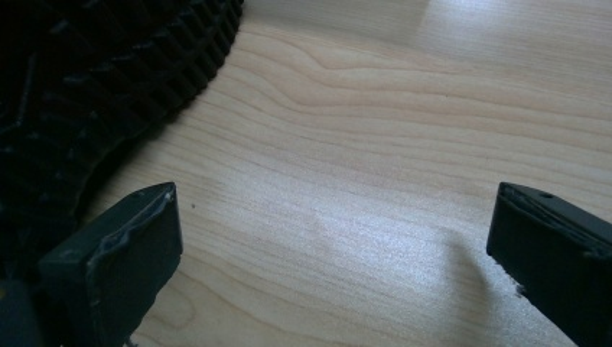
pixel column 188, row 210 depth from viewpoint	0.124 m
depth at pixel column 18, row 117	0.089 m
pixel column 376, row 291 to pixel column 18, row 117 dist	0.119 m
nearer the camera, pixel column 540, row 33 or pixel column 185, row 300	pixel column 185, row 300
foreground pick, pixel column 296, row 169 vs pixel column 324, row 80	pixel column 296, row 169
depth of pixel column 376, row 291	0.103 m
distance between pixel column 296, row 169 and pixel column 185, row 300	0.062 m
